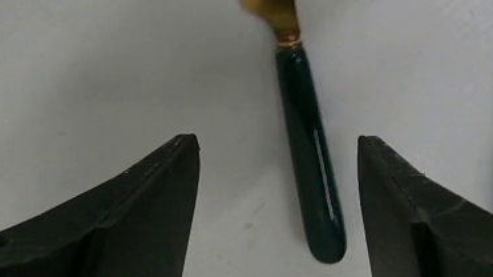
Q: gripper aperture needed for the dark green handle at (307, 136)? Answer in a sentence.
A: Edge to edge, the dark green handle at (307, 136) spans 1.1 centimeters.
Q: What's the z-distance of the dark green handle at (307, 136) from the camera? Answer in a sentence.
A: The range from the camera to the dark green handle at (307, 136) is 16.7 centimeters.
